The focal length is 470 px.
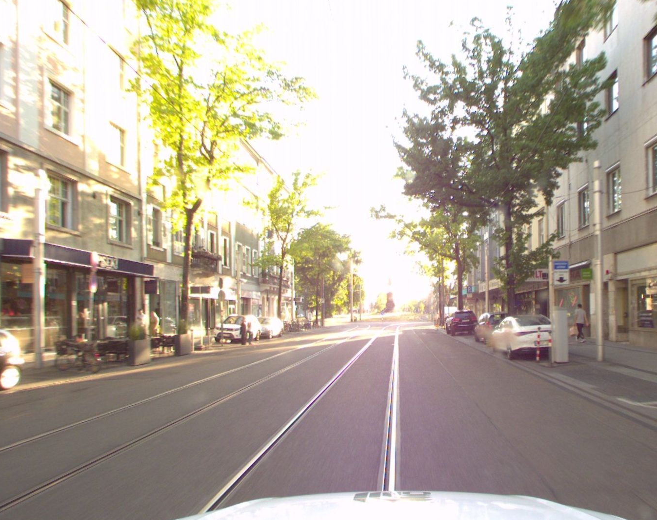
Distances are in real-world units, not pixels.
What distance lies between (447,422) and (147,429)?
413 cm

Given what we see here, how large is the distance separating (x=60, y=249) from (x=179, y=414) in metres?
14.3

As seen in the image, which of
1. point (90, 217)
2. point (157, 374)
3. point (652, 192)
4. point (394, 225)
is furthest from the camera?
point (394, 225)

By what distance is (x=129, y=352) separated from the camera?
16.4 m

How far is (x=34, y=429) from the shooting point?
683 cm

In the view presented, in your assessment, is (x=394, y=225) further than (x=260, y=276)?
No

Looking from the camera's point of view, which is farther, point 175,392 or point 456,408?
point 175,392

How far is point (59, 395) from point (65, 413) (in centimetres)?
252

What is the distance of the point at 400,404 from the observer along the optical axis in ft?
25.4

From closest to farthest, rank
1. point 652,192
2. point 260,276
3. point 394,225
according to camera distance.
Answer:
point 652,192 → point 394,225 → point 260,276

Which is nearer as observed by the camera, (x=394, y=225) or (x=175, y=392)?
(x=175, y=392)

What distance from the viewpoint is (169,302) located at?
1179 inches

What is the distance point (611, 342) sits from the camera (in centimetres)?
1834

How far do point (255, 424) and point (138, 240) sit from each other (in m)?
22.2

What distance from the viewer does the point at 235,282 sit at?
1608 inches

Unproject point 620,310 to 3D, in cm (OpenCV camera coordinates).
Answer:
(1307, 218, 1956)

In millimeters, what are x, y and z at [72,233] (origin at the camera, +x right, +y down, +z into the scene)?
(-10600, -967, 21750)

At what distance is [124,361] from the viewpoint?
17539 mm

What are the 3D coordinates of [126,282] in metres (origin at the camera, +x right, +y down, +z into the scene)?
(-10.31, 1.31, 26.12)

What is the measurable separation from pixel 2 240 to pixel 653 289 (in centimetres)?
2409

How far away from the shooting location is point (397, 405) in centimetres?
770

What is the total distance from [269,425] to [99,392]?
5.46 m

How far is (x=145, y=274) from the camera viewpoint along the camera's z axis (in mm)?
25301
